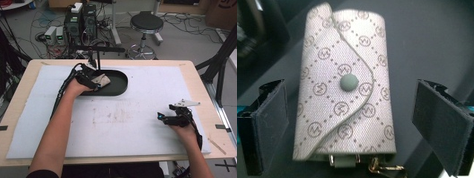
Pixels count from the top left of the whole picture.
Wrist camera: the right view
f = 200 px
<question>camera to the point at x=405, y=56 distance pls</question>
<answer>around 162 millimeters</answer>
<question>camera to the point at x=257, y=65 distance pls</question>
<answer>around 149 millimeters</answer>
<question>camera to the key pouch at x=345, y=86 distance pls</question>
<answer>around 113 millimeters</answer>
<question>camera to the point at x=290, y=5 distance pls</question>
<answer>around 155 millimeters</answer>
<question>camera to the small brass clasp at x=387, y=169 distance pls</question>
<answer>around 129 millimeters</answer>
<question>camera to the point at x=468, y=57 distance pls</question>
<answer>around 165 millimeters</answer>
